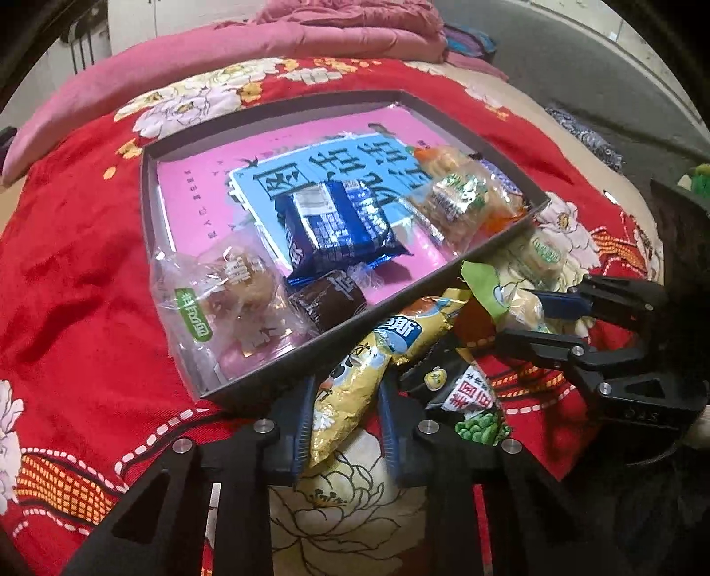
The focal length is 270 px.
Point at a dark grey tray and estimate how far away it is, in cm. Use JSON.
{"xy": [275, 110], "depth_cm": 21.5}
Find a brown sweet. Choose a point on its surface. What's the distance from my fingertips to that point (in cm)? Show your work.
Where the fingertips would meet: at (349, 375), depth ≈ 13.1 cm
Brown sweet: at (328, 301), depth ≈ 11.5 cm
Ahead = object depth - fingertip depth = 11.5 - 13.1 = -1.6 cm
Right of the fingertips ≈ -0.9 cm
Down from the fingertips ≈ -3.6 cm
Distance = sqrt(ahead^2 + right^2 + down^2) = sqrt((-1.6)^2 + (-0.9)^2 + (-3.6)^2) = 4.0 cm
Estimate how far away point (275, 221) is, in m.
0.17
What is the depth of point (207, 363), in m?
0.10
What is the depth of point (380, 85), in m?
0.30
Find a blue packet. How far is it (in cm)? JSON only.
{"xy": [337, 226], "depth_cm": 14.1}
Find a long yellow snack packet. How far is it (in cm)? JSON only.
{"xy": [350, 394], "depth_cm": 10.4}
